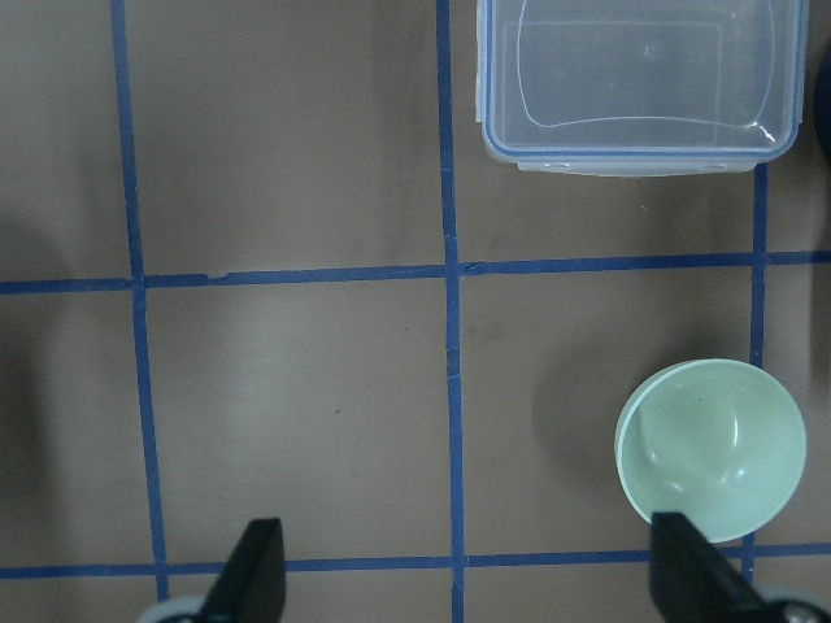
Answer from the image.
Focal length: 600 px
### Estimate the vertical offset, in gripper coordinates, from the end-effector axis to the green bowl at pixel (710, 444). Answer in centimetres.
down by 7.8 cm

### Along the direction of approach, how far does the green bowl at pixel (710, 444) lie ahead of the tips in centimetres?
roughly 31.1 cm

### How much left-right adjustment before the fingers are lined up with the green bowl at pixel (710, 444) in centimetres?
right by 21.6 cm

